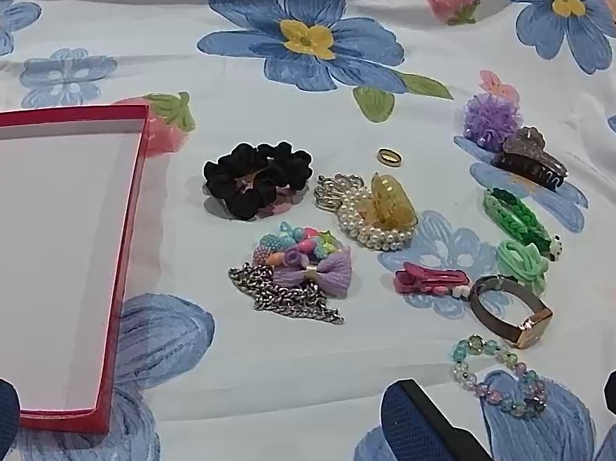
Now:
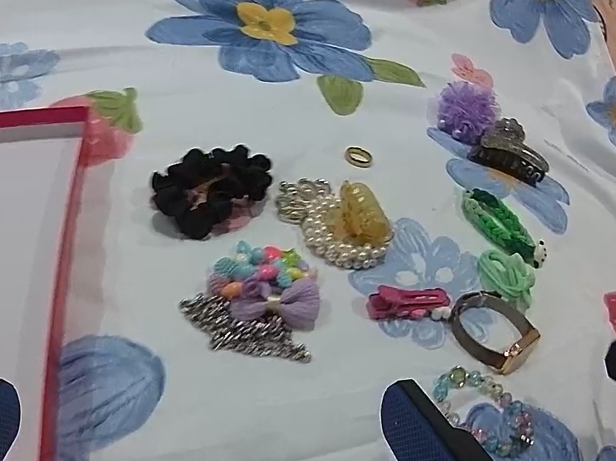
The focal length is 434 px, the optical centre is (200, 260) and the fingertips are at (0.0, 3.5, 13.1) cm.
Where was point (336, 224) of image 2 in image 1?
[367, 211]
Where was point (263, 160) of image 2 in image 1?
[304, 155]
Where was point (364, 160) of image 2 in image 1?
[394, 160]
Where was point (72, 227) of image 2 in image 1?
[133, 208]
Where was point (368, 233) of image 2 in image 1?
[395, 218]
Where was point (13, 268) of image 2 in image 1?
[78, 240]
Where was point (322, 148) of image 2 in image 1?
[356, 148]
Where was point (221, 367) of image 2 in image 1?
[264, 323]
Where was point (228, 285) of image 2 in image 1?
[271, 255]
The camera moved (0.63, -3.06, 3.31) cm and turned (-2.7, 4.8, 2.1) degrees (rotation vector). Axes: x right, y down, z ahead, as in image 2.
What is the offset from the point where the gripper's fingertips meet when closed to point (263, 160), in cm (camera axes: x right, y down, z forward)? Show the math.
In image 1: (304, 155)
Lens distortion: too large to triangulate
Depth by eye ≈ 29.3 cm
Right of the camera ≈ 4.4 cm
Down from the camera ≈ -7.0 cm
Offset = (right, down, depth) − fingertips = (4.4, -7.0, 29.3) − (0.0, 3.5, 13.1) = (4.4, -10.5, 16.2) cm
Between the fingers? no
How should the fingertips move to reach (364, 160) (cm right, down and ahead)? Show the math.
In image 1: (394, 160)
Lens distortion: too large to triangulate
Depth by eye ≈ 32.3 cm
Right of the camera ≈ 13.1 cm
Down from the camera ≈ -8.0 cm
Offset = (right, down, depth) − fingertips = (13.1, -8.0, 32.3) − (0.0, 3.5, 13.1) = (13.1, -11.5, 19.2) cm
Between the fingers? no
